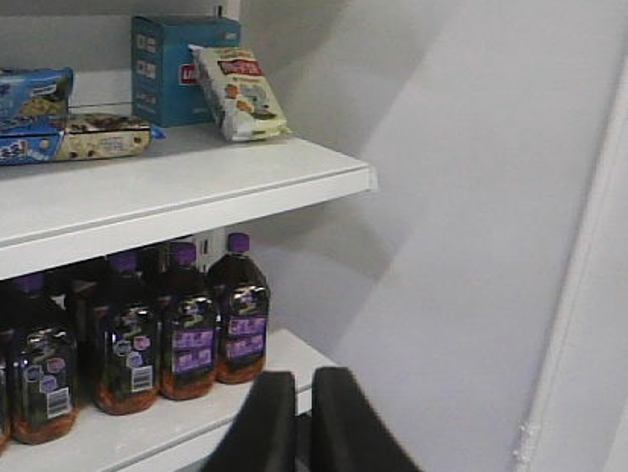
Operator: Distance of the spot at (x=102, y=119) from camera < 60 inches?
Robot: yes
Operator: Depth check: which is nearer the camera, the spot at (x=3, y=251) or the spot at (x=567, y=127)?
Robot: I'd say the spot at (x=3, y=251).
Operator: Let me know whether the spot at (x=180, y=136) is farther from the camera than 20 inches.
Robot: yes
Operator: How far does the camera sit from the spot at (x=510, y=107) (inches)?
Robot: Somewhere near 40.1 inches.
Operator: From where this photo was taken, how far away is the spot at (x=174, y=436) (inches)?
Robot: Approximately 35.5 inches.
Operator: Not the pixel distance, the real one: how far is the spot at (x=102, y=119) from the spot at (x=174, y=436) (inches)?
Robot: The distance is about 15.4 inches.
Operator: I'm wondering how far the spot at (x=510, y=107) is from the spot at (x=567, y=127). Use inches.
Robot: That's roughly 3.4 inches.
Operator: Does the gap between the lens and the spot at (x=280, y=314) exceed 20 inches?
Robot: yes
